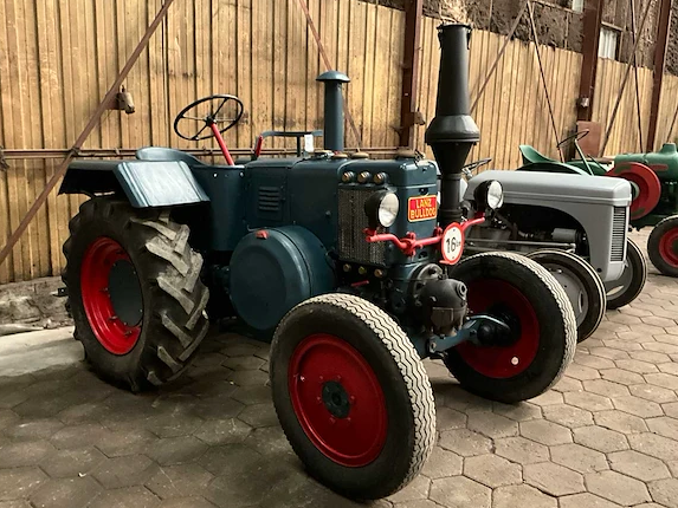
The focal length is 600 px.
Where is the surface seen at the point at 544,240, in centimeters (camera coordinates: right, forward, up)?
(147, 426, 10)

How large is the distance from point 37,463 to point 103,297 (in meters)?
1.16

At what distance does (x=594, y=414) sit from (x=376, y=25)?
455 cm

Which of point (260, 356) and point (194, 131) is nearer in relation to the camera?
point (260, 356)

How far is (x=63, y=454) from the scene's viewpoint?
2427mm

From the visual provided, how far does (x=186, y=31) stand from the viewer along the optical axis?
457 centimetres

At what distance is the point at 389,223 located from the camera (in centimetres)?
231

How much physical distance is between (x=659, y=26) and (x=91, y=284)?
12.0m

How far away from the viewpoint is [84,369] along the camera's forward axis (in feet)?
10.8

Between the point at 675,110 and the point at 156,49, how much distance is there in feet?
41.8

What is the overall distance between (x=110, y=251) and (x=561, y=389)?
2539 mm

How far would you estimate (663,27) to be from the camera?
11.5m

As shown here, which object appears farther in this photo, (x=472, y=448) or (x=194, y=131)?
(x=194, y=131)

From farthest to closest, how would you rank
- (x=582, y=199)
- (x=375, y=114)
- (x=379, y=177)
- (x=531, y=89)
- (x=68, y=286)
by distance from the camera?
(x=531, y=89)
(x=375, y=114)
(x=582, y=199)
(x=68, y=286)
(x=379, y=177)

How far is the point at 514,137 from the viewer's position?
849cm

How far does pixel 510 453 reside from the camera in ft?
8.24

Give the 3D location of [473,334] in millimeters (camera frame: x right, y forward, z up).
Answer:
(635, 2806, -381)

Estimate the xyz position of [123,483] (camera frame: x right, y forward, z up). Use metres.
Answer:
(-0.80, 2.23, -0.86)

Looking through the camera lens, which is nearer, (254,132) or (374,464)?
(374,464)

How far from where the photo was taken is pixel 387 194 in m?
2.28

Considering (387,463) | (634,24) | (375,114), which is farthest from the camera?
(634,24)

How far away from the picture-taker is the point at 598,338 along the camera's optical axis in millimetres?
4077

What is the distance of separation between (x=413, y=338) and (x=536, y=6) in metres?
7.64
